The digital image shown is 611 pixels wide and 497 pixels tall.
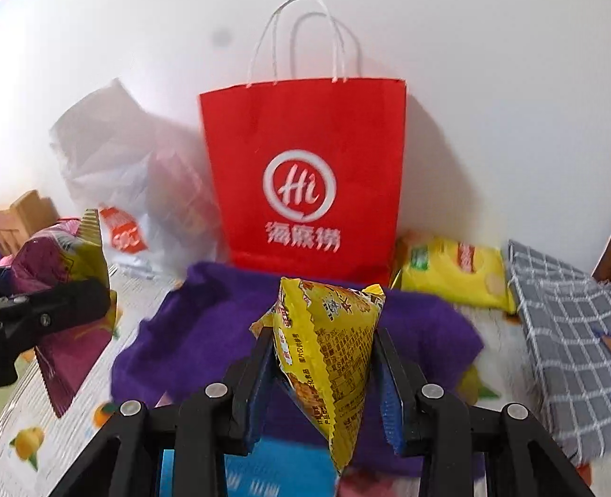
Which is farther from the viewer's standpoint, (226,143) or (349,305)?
(226,143)

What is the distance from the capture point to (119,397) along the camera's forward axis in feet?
0.820

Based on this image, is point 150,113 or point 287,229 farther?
point 150,113

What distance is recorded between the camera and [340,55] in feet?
1.017

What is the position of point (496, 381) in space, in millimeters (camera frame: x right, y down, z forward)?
(212, 147, 249)

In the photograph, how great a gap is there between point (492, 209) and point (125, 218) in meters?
0.549

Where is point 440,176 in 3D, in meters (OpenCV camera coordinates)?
(0.190, -0.105, 0.375)

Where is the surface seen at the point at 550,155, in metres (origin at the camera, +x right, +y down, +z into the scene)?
(0.354, -0.143, 0.297)

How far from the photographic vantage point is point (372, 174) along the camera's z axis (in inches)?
11.24

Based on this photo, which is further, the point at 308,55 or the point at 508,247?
the point at 508,247

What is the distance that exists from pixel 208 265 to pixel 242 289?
0.062 meters

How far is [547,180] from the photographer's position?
319 millimetres

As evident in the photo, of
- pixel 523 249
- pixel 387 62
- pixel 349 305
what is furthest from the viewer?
pixel 523 249

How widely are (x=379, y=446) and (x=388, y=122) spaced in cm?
30.0

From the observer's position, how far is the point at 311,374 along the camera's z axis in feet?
0.261

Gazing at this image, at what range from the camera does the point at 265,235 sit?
374 millimetres

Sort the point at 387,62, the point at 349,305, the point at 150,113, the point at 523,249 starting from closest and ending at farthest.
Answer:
the point at 349,305 → the point at 387,62 → the point at 523,249 → the point at 150,113

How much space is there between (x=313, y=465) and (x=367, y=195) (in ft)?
0.844

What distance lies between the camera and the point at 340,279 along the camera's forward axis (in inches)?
14.63

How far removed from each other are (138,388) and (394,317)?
0.306 m

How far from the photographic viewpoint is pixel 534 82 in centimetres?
24.9

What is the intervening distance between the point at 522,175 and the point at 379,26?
28.9 cm

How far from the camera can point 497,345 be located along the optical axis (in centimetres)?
28.8
